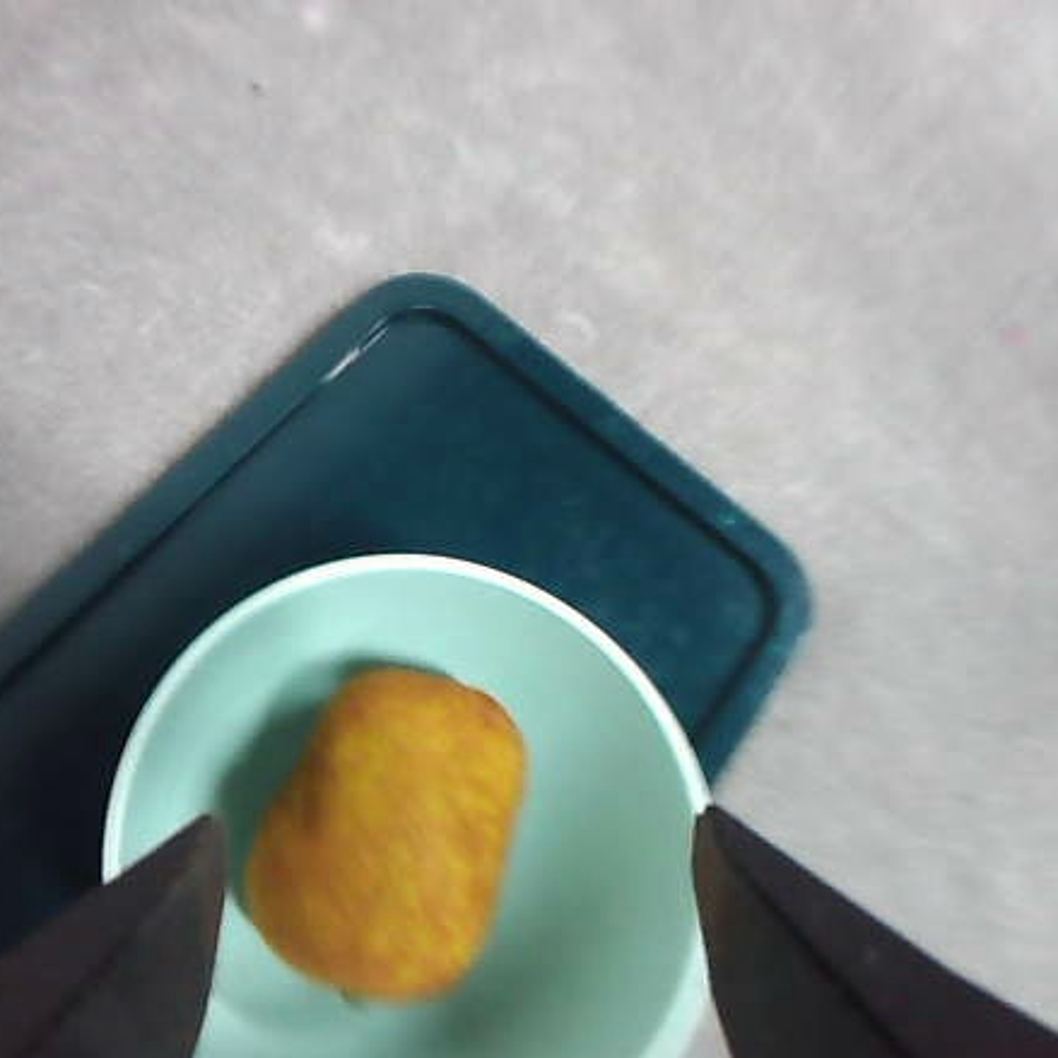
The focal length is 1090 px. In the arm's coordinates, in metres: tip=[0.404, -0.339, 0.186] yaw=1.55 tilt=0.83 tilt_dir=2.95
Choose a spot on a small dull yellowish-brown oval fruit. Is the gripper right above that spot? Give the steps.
Small dull yellowish-brown oval fruit: pixel (391, 832)
Spot straight below the gripper: (369, 963)
Error right in the image: about 0.003 m
Error up in the image: about 0.024 m
Image right, in the arm's axes = (cos(yaw), sin(yaw)) = (cos(1.55), sin(1.55)) = (0.021, 1.000)
Image up, in the arm's axes = (-sin(yaw), cos(yaw)) = (-1.000, 0.021)
Move = error right * image right + error up * image up = 0.003 * (0.021, 1.000) + 0.024 * (-1.000, 0.021) = (-0.024, 0.004) m
New position = tip + move = (0.404, -0.339) + (-0.024, 0.004) = (0.380, -0.335) m
Length of the move = sqrt((-0.024)^2 + 0.004^2) = 0.024 m
Lined up (within 0.02 m)? 0.024 >= 0.02, so no
